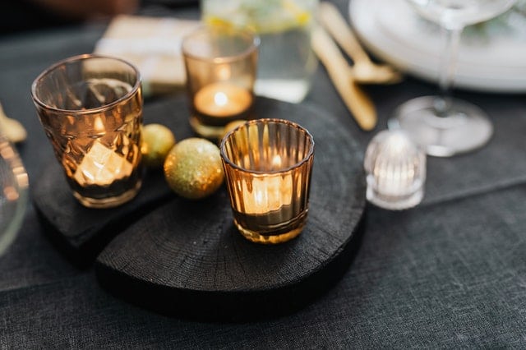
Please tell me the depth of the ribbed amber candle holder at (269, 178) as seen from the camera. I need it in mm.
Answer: About 583 mm.
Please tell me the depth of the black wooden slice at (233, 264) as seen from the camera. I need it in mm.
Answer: About 606 mm.
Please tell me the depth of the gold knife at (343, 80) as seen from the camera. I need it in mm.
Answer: About 833 mm.
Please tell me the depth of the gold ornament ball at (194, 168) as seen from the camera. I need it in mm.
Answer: About 634 mm.
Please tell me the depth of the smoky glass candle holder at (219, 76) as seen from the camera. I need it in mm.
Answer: About 706 mm.
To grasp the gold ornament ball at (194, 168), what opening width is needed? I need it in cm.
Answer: About 4 cm.
